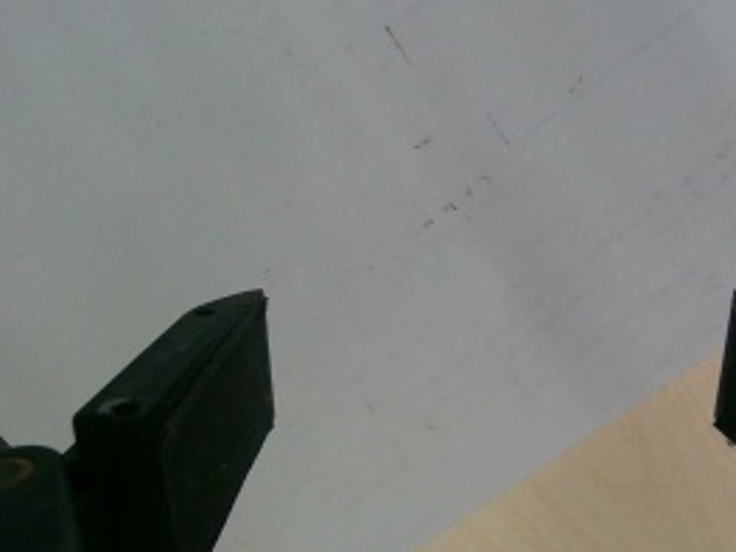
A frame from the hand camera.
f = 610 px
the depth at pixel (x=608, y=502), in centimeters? 27.9
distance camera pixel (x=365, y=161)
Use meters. 0.247
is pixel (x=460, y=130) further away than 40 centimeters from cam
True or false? false
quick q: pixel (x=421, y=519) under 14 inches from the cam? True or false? true
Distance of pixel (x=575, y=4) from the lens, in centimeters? 22.9
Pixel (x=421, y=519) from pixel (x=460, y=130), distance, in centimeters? 17.1
